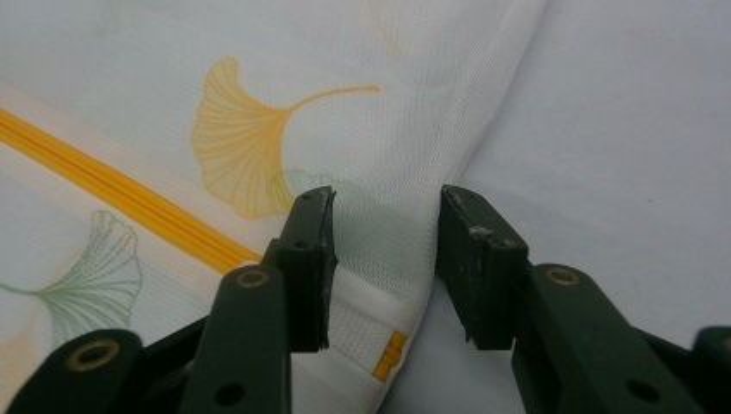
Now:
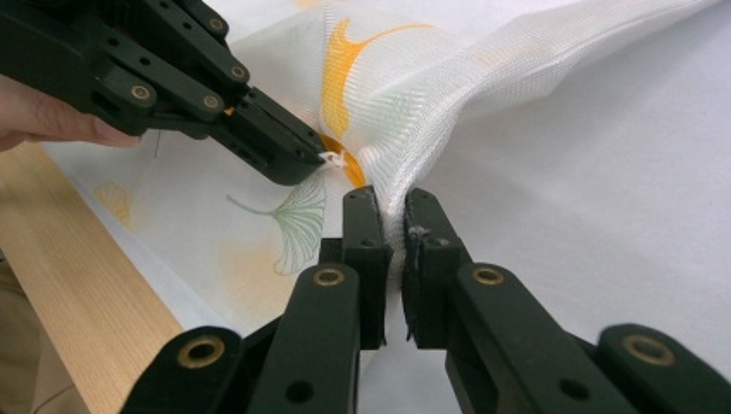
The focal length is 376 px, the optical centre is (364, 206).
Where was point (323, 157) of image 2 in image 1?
moved
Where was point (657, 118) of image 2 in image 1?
[511, 29]
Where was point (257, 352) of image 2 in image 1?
on the gripper
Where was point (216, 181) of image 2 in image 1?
out of view
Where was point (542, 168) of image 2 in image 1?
[390, 105]
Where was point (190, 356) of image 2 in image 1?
on the gripper
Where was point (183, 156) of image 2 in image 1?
out of view
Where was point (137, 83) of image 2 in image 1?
out of view
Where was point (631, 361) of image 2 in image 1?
on the gripper
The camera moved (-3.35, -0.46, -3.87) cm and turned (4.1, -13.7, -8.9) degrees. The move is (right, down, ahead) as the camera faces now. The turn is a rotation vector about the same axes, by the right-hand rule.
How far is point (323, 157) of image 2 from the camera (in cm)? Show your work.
Same point in image 1: it moved, so can't triangulate
Depth: about 16.2 cm
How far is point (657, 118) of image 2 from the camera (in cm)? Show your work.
Same point in image 1: (511, 29)
Lens distortion: small
Without the rotation = (511, 29) rotated by (-4.1, 13.7, 8.9) degrees = (649, 73)
Shift in y = 73 - 118 = -45 px
Pixels from centre = 73 - 206 = -133 px
Depth = (focal length * move down - pixels from centre * move ahead) / shift = (376 * (-0.46) - (-133) * (-3.87)) / (-45) = (-172.96 - 514.71) / (-45) = -687.67 / (-45) = 15.3 cm
